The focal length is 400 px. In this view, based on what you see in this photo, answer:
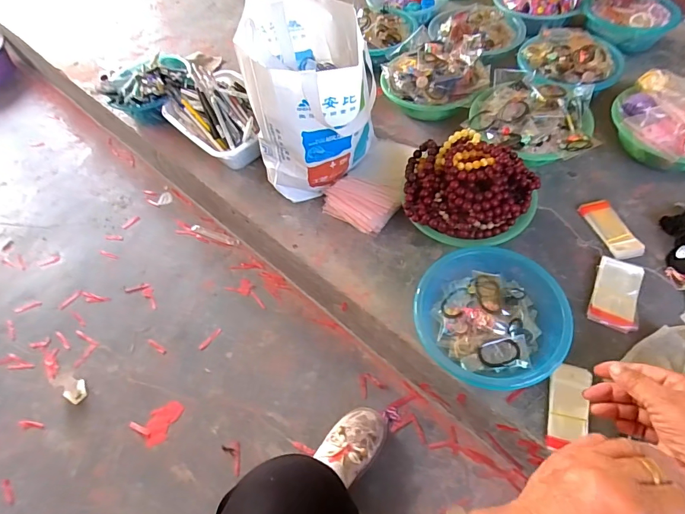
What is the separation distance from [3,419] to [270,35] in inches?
37.35

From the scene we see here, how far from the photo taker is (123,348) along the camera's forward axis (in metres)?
0.923

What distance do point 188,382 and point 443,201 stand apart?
637 mm

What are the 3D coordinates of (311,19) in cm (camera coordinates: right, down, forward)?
(-5.5, -42.5, 72.2)

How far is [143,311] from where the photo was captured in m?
0.970

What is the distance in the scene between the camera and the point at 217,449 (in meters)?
0.788

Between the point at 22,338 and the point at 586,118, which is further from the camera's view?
the point at 22,338

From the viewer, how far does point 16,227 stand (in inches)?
45.63

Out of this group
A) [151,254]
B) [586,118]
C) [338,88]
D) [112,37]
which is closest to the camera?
[338,88]

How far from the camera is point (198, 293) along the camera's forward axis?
98.3 centimetres

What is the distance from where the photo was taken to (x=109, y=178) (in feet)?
4.047

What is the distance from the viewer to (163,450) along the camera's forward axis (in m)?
0.798

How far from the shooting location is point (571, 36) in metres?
0.929

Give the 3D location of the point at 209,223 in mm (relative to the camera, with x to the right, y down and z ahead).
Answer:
(-362, -92, 1120)

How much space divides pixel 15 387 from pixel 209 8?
1.252 m

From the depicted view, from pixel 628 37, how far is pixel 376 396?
1.086 metres

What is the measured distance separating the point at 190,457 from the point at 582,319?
755 millimetres

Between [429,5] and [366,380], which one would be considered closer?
[366,380]

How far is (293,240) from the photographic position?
0.807 m

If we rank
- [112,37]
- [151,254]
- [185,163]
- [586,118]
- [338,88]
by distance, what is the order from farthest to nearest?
[112,37] > [151,254] > [185,163] > [586,118] > [338,88]

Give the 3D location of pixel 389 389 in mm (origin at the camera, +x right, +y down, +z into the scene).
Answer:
(95, 266, 803)

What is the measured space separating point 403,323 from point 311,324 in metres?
0.281

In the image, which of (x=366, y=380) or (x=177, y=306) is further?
(x=177, y=306)
